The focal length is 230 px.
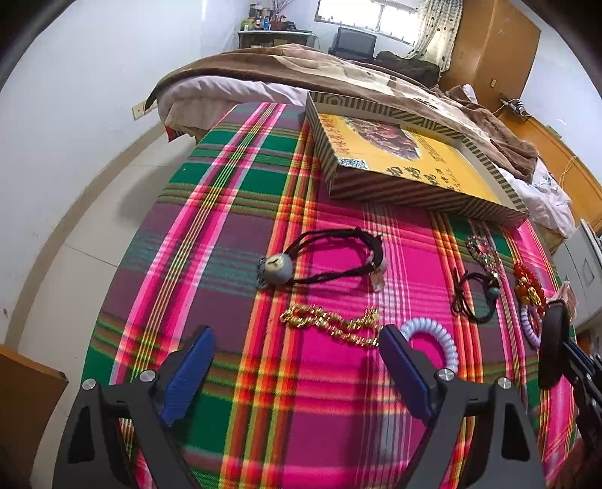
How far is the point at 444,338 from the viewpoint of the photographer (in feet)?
0.414

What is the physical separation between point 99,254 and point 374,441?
102.5 centimetres

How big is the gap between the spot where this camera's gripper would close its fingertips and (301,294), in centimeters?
1.9

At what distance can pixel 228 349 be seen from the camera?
11.6cm

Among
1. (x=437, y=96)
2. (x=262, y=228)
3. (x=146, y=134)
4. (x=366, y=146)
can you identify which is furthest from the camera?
(x=437, y=96)

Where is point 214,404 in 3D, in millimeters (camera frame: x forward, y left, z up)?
(97, 43, -73)

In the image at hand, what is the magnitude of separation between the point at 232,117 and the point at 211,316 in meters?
0.284

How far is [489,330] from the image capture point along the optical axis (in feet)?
0.458

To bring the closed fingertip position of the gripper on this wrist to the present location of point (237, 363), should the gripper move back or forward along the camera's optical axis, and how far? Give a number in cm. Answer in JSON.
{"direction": "back", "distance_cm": 1.8}

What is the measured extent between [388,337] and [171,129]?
90.0cm

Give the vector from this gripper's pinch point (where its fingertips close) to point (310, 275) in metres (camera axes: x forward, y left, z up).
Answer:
(0.018, -0.008, 0.027)

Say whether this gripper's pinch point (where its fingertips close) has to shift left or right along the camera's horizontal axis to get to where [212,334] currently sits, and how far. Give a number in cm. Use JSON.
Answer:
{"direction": "left", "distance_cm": 4.3}

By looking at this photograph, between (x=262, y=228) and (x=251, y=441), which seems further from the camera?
(x=262, y=228)

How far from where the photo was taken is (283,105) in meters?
0.316

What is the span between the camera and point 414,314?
0.465 feet

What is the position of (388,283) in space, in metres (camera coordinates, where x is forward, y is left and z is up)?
(0.153, -0.063, -0.014)

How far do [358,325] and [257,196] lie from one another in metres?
0.126

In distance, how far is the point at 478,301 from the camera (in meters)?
0.155

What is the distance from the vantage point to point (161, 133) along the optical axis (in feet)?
3.820

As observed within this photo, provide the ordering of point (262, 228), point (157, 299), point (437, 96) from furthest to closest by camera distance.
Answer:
point (437, 96) > point (262, 228) > point (157, 299)

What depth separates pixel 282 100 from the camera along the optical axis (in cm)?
50.8

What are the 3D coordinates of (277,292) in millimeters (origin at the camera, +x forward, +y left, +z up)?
(139, 13, -18)

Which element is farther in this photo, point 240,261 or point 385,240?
point 385,240

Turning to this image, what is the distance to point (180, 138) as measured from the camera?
45.09 inches

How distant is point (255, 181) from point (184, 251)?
90 mm

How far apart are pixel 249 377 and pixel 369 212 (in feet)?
0.519

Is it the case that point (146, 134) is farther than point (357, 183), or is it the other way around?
point (146, 134)
